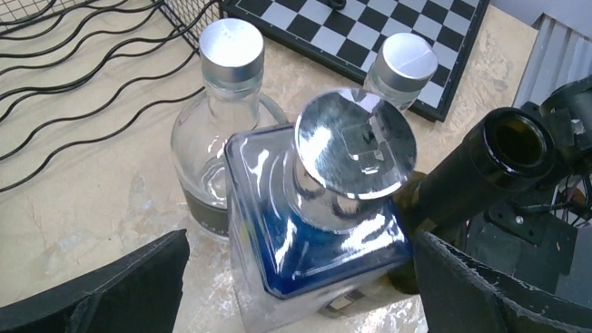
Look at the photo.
What's the sideways correction so the jaws line up with the chrome cap at (231, 38), in cm? Count left as positive. -> +3.8
side-to-side offset of the blue bottle at (319, 170) from fingertips
Report lengths in cm. Use signs: + is left. -> -0.7
From the tips of the fingers, how far forward along the approach axis is the chrome cap at (231, 38), in cm? -> 10.4
